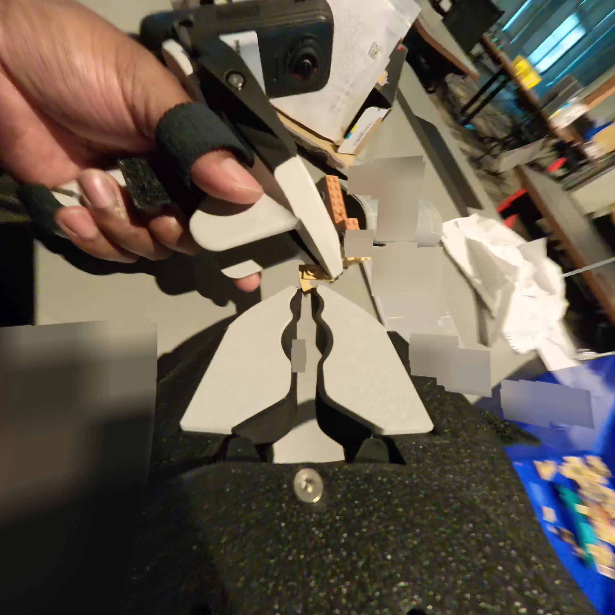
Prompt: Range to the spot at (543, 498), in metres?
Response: 0.277

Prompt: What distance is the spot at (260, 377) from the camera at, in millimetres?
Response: 77

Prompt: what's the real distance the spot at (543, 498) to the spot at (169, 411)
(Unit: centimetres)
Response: 39.9

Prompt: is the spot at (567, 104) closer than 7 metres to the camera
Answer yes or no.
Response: Yes

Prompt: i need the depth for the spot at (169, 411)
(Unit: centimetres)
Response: 6.7

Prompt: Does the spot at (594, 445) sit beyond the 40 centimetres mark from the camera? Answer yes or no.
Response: No

